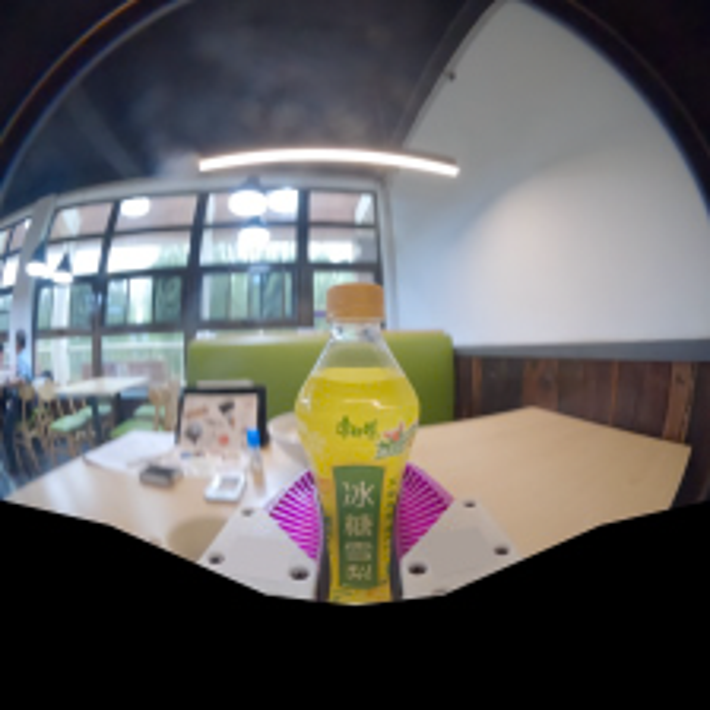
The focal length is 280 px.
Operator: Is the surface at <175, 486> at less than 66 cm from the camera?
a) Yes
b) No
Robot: a
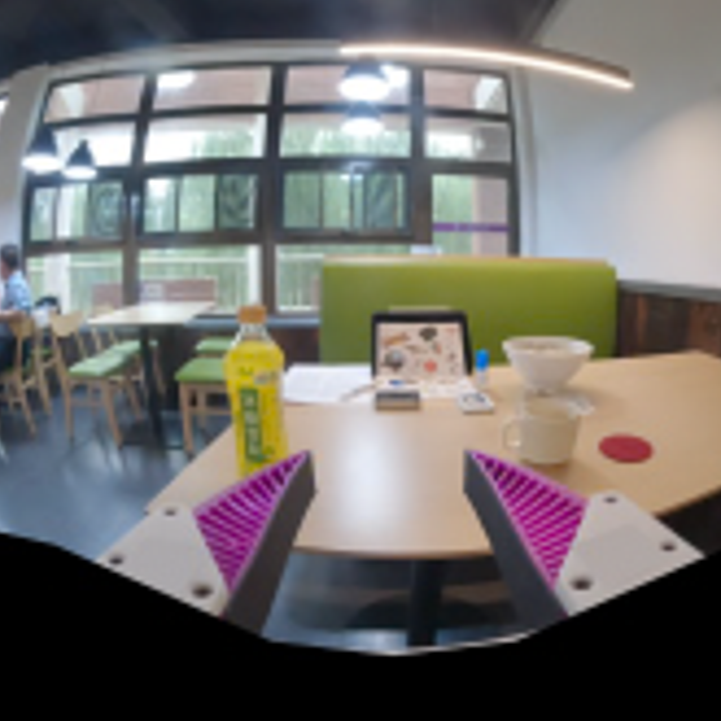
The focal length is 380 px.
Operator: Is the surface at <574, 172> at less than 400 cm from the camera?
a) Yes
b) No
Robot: a
